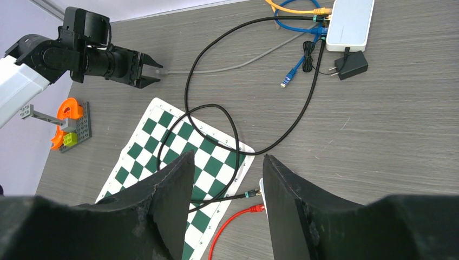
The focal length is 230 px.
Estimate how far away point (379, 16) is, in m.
0.459
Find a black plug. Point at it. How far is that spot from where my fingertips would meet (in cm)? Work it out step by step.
Where the fingertips would meet: at (225, 157), depth: about 14.9 cm
Black plug: at (351, 65), depth: about 43.1 cm
Ahead = object depth - fingertip depth = 43.1 - 14.9 = 28.2 cm
Right of the fingertips: about 22.7 cm
Down from the fingertips: about -13.8 cm
Distance = sqrt(ahead^2 + right^2 + down^2) = sqrt(28.2^2 + 22.7^2 + (-13.8)^2) = 38.7 cm
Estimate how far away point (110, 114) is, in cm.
69.1
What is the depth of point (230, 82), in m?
0.556
